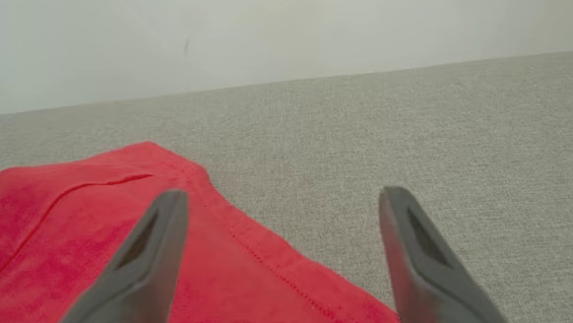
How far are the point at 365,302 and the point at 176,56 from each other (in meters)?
0.485

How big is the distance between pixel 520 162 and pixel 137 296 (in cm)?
25.6

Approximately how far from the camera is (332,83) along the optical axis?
1.417 ft

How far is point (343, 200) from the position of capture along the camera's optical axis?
0.867 ft

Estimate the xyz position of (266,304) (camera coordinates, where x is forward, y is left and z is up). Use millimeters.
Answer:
(195, 8, -59)

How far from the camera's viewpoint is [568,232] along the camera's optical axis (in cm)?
22.7

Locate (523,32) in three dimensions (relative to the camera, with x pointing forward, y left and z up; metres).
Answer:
(0.586, -0.288, 0.157)

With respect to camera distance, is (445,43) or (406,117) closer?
(406,117)

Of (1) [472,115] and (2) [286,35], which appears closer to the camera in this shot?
(1) [472,115]

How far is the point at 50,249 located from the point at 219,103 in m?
0.213

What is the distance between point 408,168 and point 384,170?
14 millimetres

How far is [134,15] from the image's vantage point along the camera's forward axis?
58.9 cm

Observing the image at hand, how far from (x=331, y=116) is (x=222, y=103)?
102mm

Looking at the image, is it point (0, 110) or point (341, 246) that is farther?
point (0, 110)

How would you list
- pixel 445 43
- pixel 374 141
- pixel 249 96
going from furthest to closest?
pixel 445 43 > pixel 249 96 > pixel 374 141

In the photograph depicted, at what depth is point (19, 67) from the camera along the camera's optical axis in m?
0.620

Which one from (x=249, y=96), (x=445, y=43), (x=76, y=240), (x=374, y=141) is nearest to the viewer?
(x=76, y=240)

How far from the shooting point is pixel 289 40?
598mm

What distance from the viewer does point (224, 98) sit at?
16.54 inches

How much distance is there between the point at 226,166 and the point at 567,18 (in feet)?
1.622

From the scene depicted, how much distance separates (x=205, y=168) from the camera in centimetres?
30.6

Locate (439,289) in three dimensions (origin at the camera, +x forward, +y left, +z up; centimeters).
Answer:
(8.0, -2.6, -2.2)

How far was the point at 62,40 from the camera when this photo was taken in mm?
604
